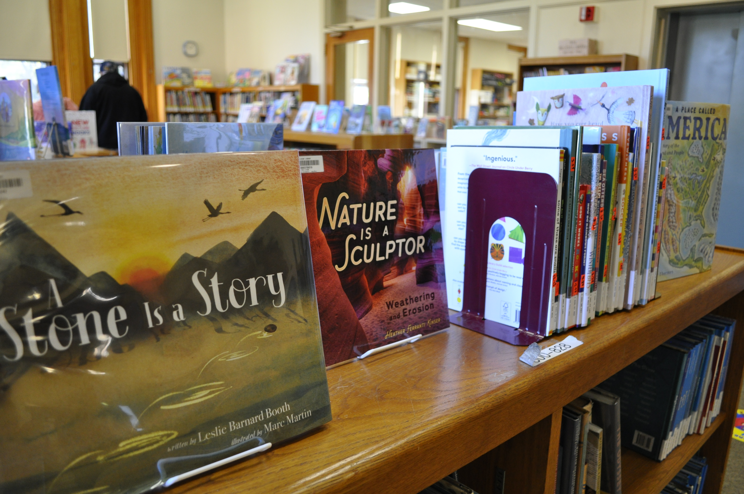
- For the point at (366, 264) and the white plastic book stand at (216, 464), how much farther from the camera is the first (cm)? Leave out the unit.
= 21.0
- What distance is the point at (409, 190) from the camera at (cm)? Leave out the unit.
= 83.1
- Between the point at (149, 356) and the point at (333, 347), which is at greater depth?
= point at (333, 347)
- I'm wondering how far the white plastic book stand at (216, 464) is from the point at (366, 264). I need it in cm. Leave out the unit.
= 30.2
